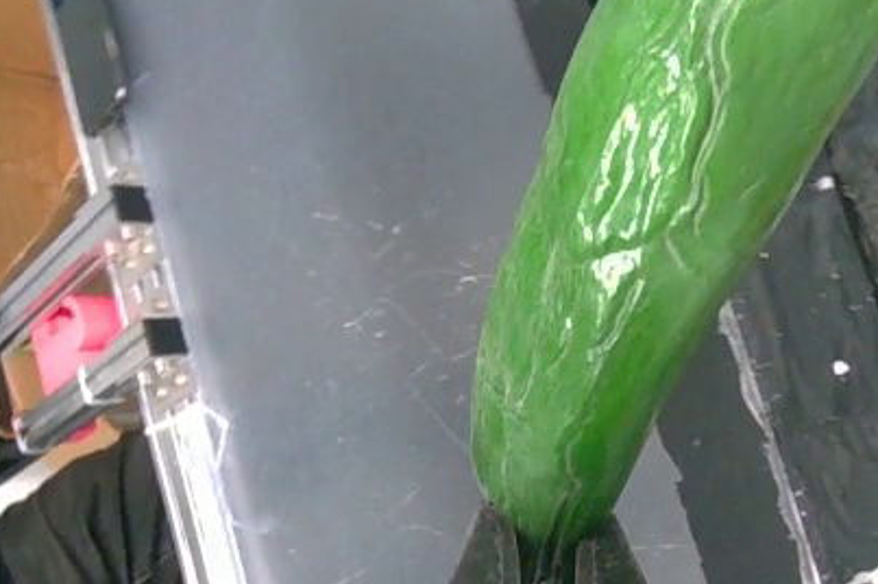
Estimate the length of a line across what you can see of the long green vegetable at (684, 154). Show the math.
Actual size ≈ 2.8 cm
Opposite edges: (565, 81), (778, 213)
Apparent size = √((778 − 565)² + (213 − 81)²) = 251 px
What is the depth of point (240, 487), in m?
0.69
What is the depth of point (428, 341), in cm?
55.4
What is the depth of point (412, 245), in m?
0.55
